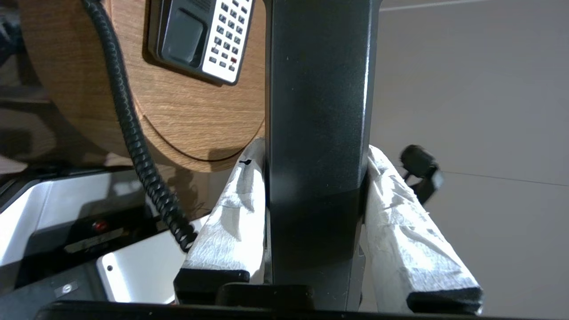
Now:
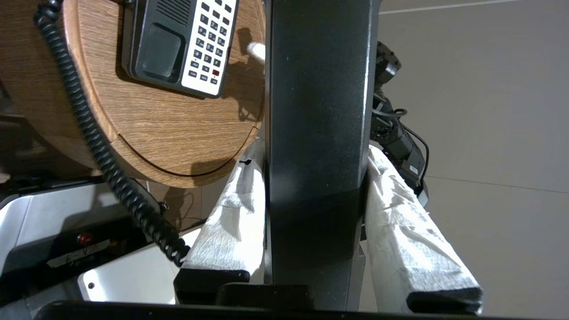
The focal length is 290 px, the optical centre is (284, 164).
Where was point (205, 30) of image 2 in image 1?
[225, 17]
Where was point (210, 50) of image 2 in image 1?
[229, 37]
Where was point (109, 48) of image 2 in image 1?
[136, 31]
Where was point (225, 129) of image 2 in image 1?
[240, 117]
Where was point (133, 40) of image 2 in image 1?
[159, 24]
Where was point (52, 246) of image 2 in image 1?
[70, 232]
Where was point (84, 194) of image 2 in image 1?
[100, 182]
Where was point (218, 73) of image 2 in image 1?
[236, 60]
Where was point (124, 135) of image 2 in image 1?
[148, 117]
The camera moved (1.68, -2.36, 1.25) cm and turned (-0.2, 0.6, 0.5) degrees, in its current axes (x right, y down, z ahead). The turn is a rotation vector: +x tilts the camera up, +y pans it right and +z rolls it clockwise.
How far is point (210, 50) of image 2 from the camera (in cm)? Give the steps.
Match in image 1: (229, 37)
Lens distortion: small
Corrected for the turn = (229, 37) rotated by (0.2, -0.6, -0.5) degrees = (225, 36)
Shift in x = 225 − 210 = 15 px
Pixels from centre = 225 − 284 = -59 px
Depth = (focal length × move right − pixels from centre × move ahead) ÷ shift = (290 × 1.68 − (-59) × 1.25) ÷ 15 = (487.2 − (-73.75)) ÷ 15 = 560.95 ÷ 15 = 37.4 cm
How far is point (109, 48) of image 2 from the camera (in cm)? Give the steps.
Match in image 1: (136, 31)
Lens distortion: small
Corrected for the turn = (136, 31) rotated by (0.2, -0.6, -0.5) degrees = (131, 30)
Shift in x = 131 − 109 = 22 px
Pixels from centre = 131 − 284 = -153 px
Depth = (focal length × move right − pixels from centre × move ahead) ÷ shift = (290 × 1.68 − (-153) × 1.25) ÷ 22 = (487.2 − (-191.25)) ÷ 22 = 678.45 ÷ 22 = 30.8 cm
